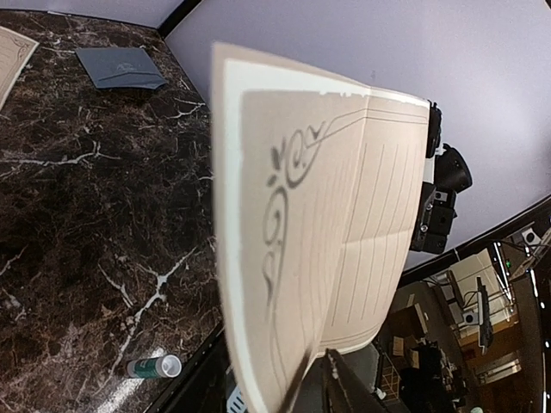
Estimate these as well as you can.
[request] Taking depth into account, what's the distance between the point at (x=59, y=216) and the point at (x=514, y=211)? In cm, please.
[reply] ~95.2 centimeters
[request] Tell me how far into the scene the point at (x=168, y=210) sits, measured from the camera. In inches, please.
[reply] Maybe 18.7 inches.
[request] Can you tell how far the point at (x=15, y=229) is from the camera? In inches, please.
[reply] 10.0 inches.
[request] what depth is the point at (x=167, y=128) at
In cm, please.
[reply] Estimated at 56.9 centimeters.
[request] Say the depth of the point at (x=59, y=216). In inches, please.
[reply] The depth is 12.3 inches.
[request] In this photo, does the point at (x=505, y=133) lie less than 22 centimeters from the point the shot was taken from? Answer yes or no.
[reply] no
